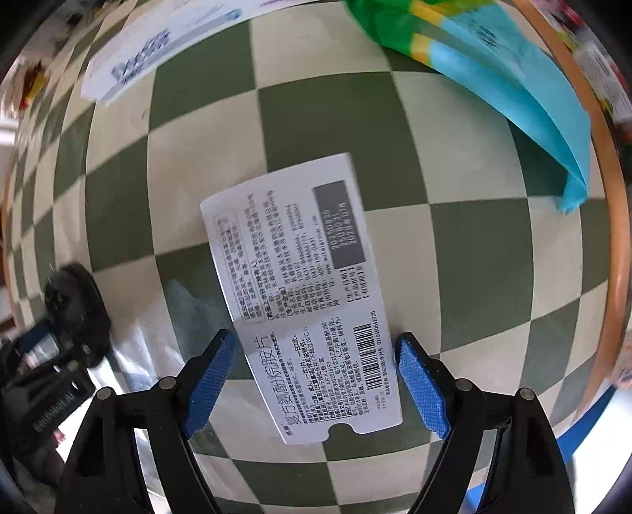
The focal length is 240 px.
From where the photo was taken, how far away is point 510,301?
4.57 inches

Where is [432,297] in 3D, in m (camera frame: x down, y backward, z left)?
(0.016, -0.121, -0.064)

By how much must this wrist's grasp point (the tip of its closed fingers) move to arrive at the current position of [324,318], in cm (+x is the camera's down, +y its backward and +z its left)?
(-1.0, 0.4, -0.4)

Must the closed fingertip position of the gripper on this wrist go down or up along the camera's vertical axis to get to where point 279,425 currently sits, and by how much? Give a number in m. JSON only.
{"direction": "down", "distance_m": 0.069}

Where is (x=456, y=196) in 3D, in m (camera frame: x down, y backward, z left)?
(-0.039, -0.111, -0.076)

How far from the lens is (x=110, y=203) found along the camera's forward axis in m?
0.13

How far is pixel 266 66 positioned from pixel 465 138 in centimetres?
12.3

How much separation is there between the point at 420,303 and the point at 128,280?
0.622 feet

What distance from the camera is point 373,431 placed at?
0.14 meters

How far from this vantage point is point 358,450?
13.9 centimetres

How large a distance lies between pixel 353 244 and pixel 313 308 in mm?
39

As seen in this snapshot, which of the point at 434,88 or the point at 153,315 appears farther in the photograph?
the point at 153,315

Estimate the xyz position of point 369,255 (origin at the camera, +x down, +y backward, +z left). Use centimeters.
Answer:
(-0.7, -12.1, -2.8)

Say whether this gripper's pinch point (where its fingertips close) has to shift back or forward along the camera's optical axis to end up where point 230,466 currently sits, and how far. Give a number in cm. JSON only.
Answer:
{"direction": "forward", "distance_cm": 2.3}

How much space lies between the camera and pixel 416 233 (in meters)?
0.12

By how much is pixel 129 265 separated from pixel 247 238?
95 millimetres

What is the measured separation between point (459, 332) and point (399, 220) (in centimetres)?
7.6

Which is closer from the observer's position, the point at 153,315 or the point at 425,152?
the point at 425,152

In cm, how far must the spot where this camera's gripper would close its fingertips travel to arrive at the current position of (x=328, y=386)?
3.4

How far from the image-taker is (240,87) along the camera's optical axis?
109 millimetres

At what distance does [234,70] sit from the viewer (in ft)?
0.35

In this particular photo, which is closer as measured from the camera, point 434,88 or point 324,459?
point 434,88

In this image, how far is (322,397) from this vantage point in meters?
0.13

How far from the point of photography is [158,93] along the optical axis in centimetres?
11.2

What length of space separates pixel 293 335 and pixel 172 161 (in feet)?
0.42
